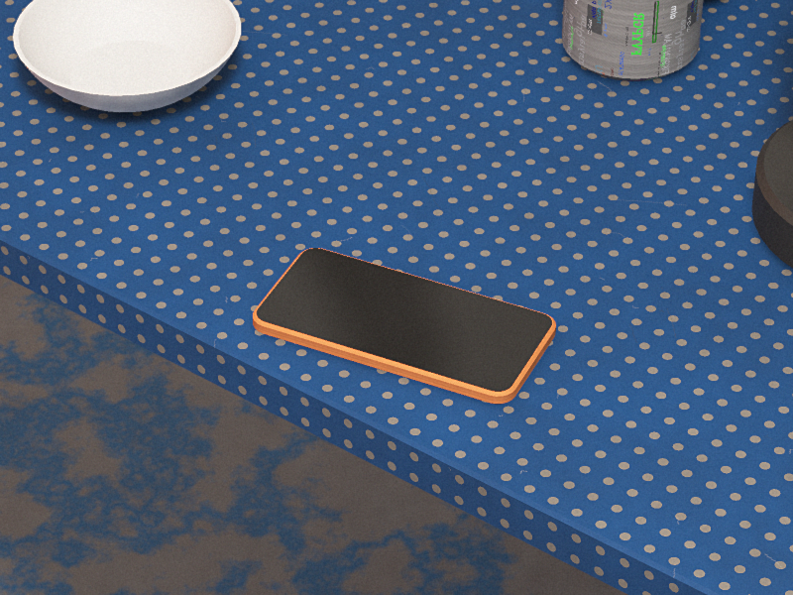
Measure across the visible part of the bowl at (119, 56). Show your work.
Real span ≈ 12.3 cm
Edges: (19, 56), (230, 56)
Apparent span = 230 - 19 = 211 px
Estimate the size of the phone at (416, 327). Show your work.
Real span ≈ 15.2 cm
Edges: (273, 286), (536, 363)
Apparent span = √((536 - 273)² + (363 - 286)²) = 274 px
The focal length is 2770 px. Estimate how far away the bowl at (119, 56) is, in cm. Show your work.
Distance = focal length · real span / apparent span = 2770 · 12.3 / 211 = 161.5 cm
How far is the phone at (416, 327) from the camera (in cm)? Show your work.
Distance = focal length · real span / apparent span = 2770 · 15.2 / 274 = 153.7 cm
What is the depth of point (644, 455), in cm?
139.2
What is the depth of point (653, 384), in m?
1.44
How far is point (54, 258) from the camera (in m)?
1.51
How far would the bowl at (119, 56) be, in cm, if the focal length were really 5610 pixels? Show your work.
Distance = focal length · real span / apparent span = 5610 · 12.3 / 211 = 327.0 cm
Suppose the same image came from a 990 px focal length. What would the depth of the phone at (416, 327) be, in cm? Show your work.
Distance = focal length · real span / apparent span = 990 · 15.2 / 274 = 54.9 cm
